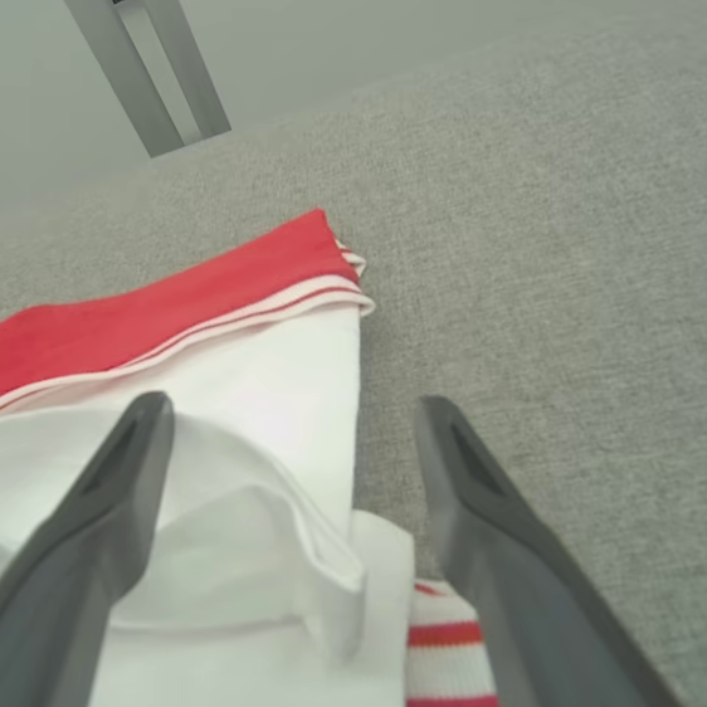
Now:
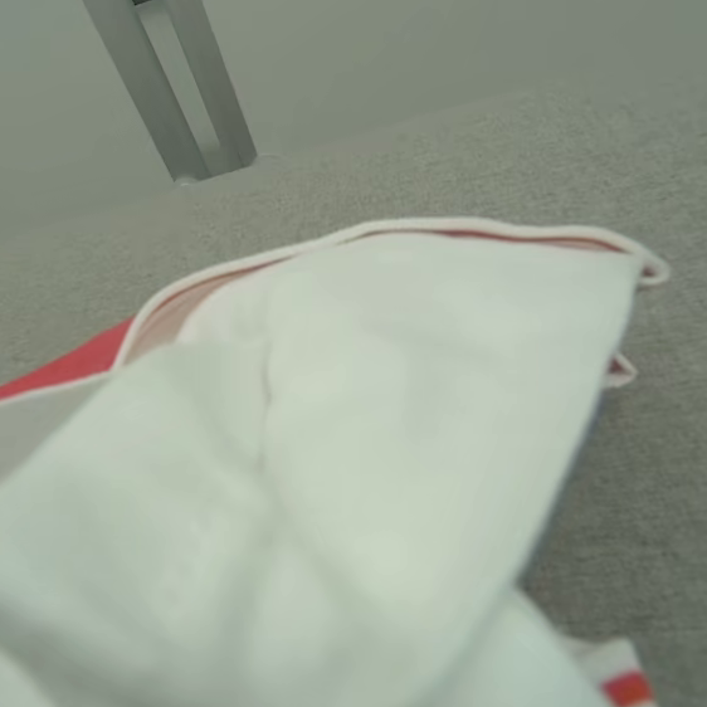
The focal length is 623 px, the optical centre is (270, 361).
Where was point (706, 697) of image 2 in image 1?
[569, 511]
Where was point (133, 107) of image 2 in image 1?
[113, 94]
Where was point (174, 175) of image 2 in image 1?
[150, 152]
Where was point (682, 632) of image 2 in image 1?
[553, 464]
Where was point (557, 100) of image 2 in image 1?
[493, 55]
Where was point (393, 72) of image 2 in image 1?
[360, 51]
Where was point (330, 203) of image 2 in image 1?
[283, 156]
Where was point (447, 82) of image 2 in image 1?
[413, 59]
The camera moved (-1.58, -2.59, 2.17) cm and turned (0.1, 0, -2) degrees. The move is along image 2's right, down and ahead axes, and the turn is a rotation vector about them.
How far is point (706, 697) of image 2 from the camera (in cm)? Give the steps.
Same point in image 1: (569, 511)
Lens distortion: too large to triangulate
Estimated depth ≈ 10.8 cm
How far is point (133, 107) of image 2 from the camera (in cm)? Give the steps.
Same point in image 1: (113, 94)
Lens distortion: small
With the camera's turn undone = (113, 94) rotated by (-0.1, 0, 2) degrees = (123, 90)
Disparity in y = 90 − 107 = -17 px
Pixels from centre = 90 − 361 = -271 px
Depth = (focal length × move down − pixels from centre × move ahead) / disparity = (623 × (-2.59) − (-271) × 2.17) / (-17) = (-1613.57 − (-588.07)) / (-17) = -1025.5 / (-17) = 60.3 cm
